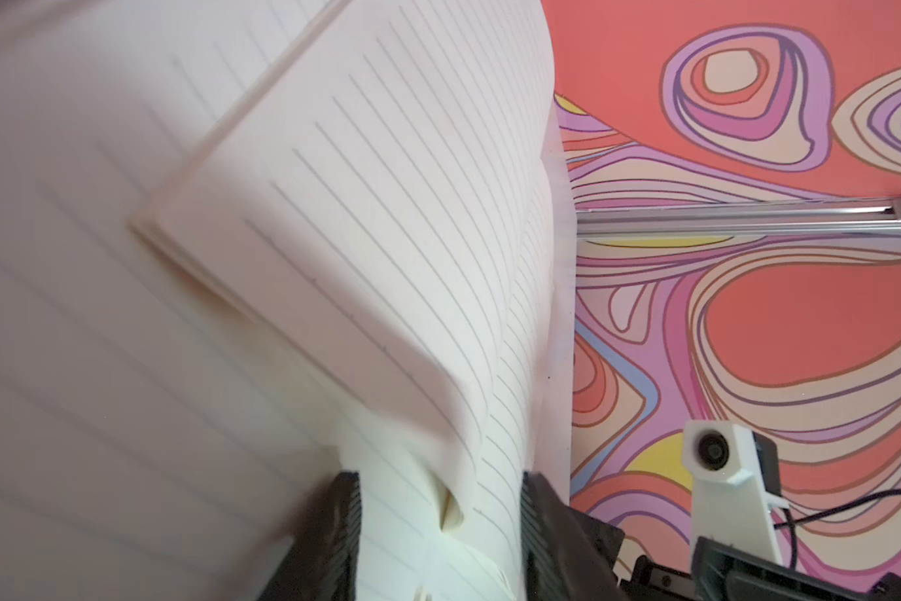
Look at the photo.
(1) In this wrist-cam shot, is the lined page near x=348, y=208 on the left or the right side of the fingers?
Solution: Left, judging by the image.
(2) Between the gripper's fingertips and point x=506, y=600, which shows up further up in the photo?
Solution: In the photo, the gripper's fingertips appear further up.
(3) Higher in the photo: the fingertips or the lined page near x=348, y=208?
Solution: In the photo, the lined page near x=348, y=208 appears higher than the fingertips.
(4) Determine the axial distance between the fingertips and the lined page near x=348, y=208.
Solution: Looks like 2.4 cm.
